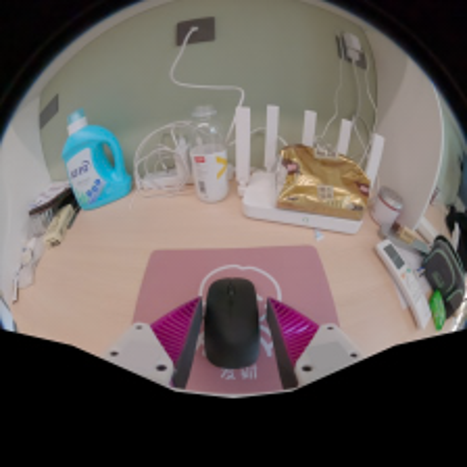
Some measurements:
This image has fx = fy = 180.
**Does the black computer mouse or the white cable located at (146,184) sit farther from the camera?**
white cable

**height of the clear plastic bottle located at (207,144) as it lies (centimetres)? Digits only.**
17.7

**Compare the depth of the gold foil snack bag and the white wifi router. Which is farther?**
white wifi router

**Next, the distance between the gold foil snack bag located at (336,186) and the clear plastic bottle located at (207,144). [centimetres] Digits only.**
22.3

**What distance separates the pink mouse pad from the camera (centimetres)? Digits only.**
23.5

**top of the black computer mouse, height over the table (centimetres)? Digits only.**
4.5

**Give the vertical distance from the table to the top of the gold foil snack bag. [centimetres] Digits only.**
12.0

